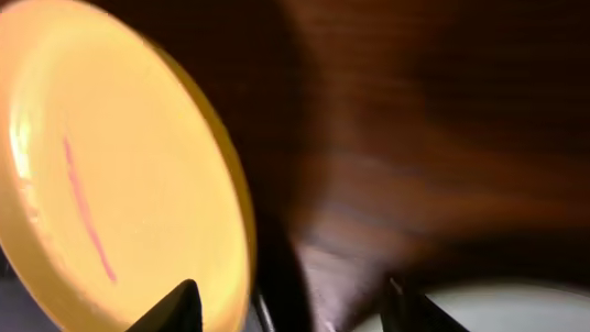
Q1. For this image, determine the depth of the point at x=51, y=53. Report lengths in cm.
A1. 18.0 cm

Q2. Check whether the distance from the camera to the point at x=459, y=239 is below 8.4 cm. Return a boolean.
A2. false

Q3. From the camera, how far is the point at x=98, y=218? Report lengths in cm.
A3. 20.3 cm

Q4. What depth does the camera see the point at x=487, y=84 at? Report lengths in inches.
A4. 5.8 in

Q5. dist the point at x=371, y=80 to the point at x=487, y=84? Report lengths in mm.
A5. 46 mm

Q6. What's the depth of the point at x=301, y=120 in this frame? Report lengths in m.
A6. 0.172 m

